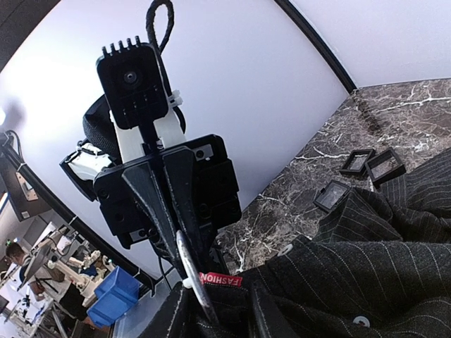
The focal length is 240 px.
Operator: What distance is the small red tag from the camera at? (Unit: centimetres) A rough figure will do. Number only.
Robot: 9
